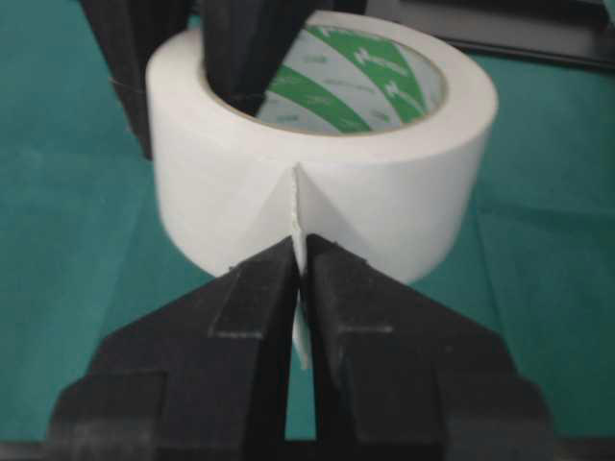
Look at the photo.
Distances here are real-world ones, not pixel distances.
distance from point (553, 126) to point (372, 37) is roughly 40 centimetres
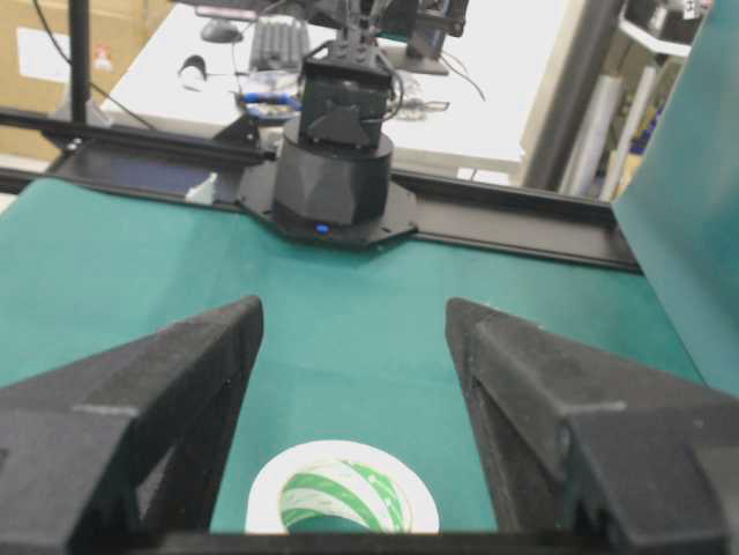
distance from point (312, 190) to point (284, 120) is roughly 40 centimetres
